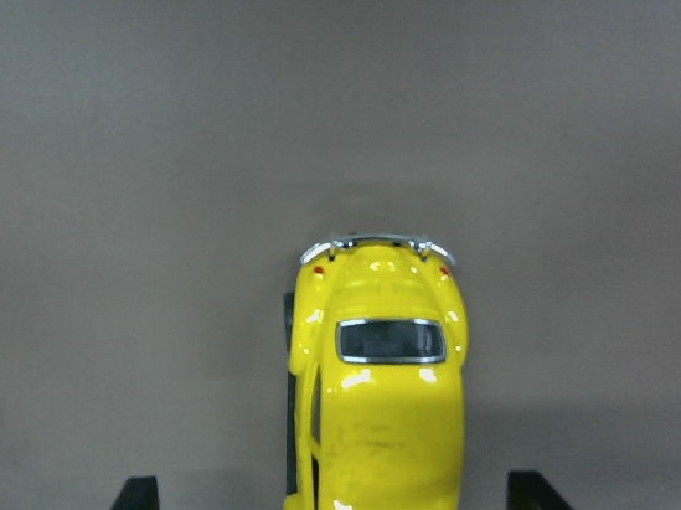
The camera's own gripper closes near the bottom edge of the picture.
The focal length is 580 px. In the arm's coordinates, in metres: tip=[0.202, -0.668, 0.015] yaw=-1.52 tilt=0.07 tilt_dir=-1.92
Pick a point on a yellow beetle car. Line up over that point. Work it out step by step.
Yellow beetle car: at (383, 415)
Spot straight below the gripper: (329, 486)
Gap right in the picture: about 0.010 m
Gap up in the picture: about 0.027 m
Picture right, in the arm's axes = (cos(yaw), sin(yaw)) = (cos(-1.52), sin(-1.52)) = (0.051, -0.999)
Picture up, in the arm's axes = (-sin(yaw), cos(yaw)) = (0.999, 0.051)
Move = gap right * picture right + gap up * picture up = 0.010 * (0.051, -0.999) + 0.027 * (0.999, 0.051) = (0.027, -0.009) m
New position = tip + move = (0.202, -0.668) + (0.027, -0.009) = (0.229, -0.677) m
Distance to move = sqrt(0.027^2 + (-0.009)^2) = 0.028 m
Already lined up (within 0.02 m)? 0.028 >= 0.02, so no
